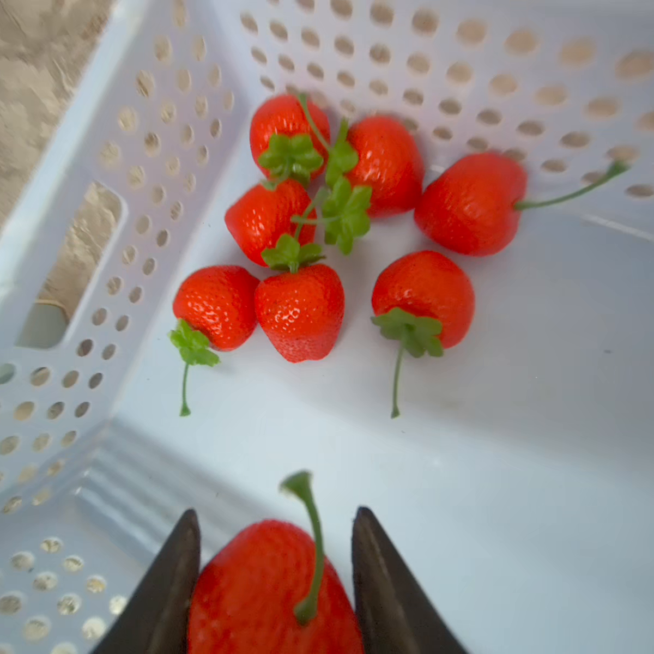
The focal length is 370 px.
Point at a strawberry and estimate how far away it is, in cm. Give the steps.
Pixel: (422, 301)
Opposite edges: (371, 296), (441, 355)
Apparent size = sqrt((441 - 371)^2 + (355 - 296)^2) = 92 px
Physical size: about 3.4 cm
Distance = focal length * physical size / apparent size = 370 * 3.4 / 92 = 13.7 cm
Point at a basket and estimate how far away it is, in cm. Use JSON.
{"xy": [589, 482], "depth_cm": 14.3}
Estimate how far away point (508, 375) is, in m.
0.16
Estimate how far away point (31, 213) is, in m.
0.13
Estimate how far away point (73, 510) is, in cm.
19.0
